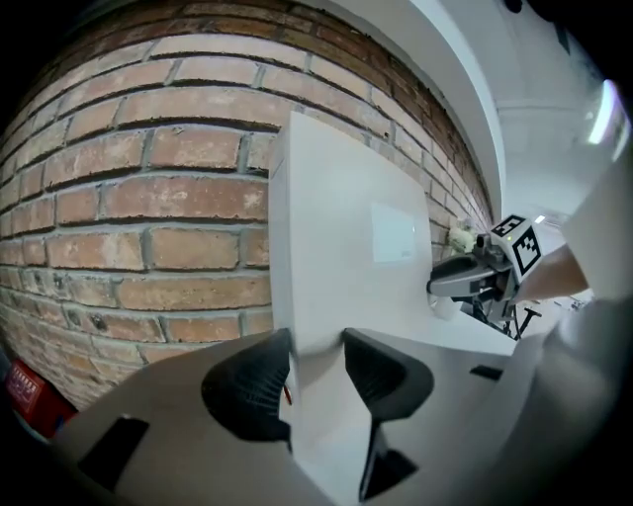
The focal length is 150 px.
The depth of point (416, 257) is 15 centimetres.
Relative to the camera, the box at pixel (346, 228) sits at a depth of 11 centimetres.
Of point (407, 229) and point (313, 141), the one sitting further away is point (407, 229).
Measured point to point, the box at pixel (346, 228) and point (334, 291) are 5 centimetres apart.
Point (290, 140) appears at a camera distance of 9 centimetres.
